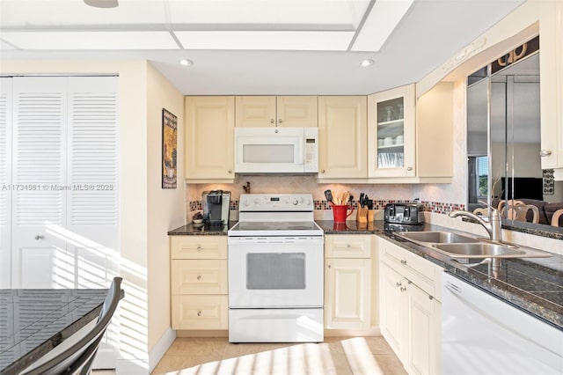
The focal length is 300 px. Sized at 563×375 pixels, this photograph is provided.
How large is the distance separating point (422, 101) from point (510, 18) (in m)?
1.02

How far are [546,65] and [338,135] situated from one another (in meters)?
1.68

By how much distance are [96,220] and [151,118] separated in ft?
2.63

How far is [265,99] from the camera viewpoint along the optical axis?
286cm

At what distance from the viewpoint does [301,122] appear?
9.40ft

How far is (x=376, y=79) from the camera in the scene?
2.47 meters

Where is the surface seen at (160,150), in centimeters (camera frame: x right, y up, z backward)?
(-92, 28, -229)

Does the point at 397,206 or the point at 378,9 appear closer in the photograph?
the point at 378,9

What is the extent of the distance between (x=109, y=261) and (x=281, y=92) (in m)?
1.96

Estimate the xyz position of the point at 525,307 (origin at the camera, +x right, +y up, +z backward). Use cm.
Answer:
(77, -38, -96)

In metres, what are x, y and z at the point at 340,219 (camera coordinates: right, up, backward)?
(0.58, -0.31, -2.95)

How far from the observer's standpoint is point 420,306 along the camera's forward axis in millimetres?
1714

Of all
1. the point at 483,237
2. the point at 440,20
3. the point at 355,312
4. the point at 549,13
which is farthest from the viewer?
the point at 355,312

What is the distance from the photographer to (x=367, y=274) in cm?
249

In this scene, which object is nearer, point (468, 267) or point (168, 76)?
point (468, 267)

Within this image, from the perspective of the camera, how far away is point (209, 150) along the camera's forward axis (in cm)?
287

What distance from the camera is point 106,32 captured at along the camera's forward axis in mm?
1725

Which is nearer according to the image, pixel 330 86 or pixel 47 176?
pixel 47 176

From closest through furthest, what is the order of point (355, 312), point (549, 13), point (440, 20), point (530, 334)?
1. point (530, 334)
2. point (549, 13)
3. point (440, 20)
4. point (355, 312)

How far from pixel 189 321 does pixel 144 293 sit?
606 millimetres

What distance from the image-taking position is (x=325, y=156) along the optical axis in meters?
2.88

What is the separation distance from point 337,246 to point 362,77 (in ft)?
4.55

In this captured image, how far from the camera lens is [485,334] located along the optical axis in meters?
1.14
